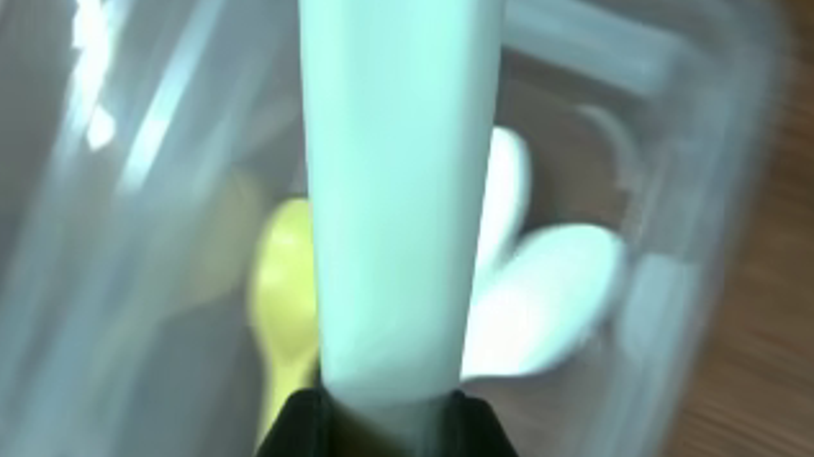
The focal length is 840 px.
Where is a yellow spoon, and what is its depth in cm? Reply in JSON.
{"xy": [283, 268], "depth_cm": 27.7}
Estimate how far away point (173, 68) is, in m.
0.314
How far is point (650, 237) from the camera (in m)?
0.272
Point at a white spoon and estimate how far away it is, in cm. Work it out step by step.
Pixel: (540, 301)
Edge pixels: (503, 267), (579, 347)
Apparent size = sqrt((579 - 503)^2 + (347 - 267)^2) = 110 px
Physical size: about 3.5 cm
Depth = focal length * physical size / apparent size = 840 * 3.5 / 110 = 26.7 cm
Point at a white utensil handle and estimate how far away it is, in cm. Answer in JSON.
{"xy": [409, 78], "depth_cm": 8.2}
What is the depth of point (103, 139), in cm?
31.4
